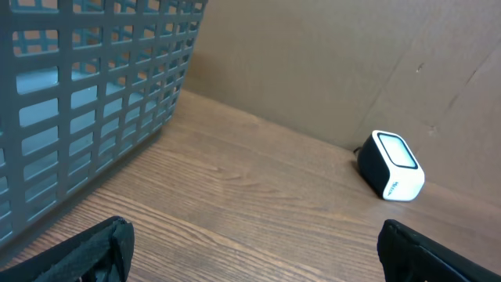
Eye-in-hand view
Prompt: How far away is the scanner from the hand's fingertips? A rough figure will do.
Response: about 442 mm

